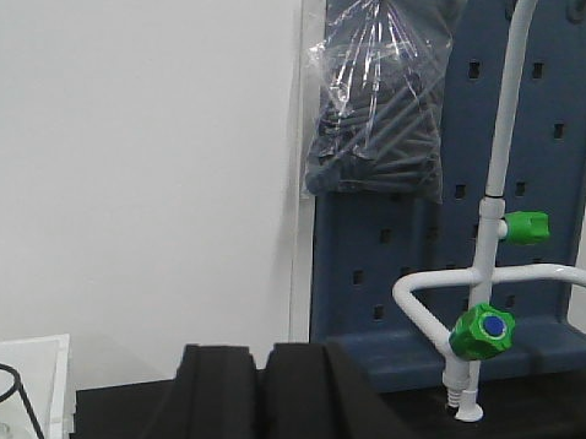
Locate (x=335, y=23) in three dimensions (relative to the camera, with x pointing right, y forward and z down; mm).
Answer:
(50, 720, -229)

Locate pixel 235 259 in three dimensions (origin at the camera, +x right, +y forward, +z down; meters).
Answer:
(-0.076, 0.806, 0.054)

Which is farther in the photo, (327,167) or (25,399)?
(327,167)

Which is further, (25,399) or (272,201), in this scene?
(272,201)

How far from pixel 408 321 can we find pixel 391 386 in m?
0.117

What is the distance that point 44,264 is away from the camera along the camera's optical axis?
73.3 centimetres

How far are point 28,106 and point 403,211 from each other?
19.12 inches

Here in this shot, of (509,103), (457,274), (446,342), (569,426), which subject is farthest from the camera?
(569,426)

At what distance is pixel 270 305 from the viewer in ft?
2.759

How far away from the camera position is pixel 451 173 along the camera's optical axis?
0.825 metres

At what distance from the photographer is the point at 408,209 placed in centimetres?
82.3

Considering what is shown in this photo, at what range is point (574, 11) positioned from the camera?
804mm

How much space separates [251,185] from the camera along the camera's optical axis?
78.4 centimetres

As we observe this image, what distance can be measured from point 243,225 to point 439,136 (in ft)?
0.882

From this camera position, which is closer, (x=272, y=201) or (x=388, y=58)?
(x=388, y=58)

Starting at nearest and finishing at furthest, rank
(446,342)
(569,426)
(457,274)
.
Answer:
(446,342)
(457,274)
(569,426)

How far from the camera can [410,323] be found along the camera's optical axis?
878 mm

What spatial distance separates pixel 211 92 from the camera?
0.736 metres

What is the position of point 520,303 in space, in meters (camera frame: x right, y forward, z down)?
(0.338, 0.926, 0.126)

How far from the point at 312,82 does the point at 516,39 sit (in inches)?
9.19

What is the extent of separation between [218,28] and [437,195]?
1.093 feet

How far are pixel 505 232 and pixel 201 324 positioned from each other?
40.3 centimetres

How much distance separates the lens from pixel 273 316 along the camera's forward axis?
84.8cm
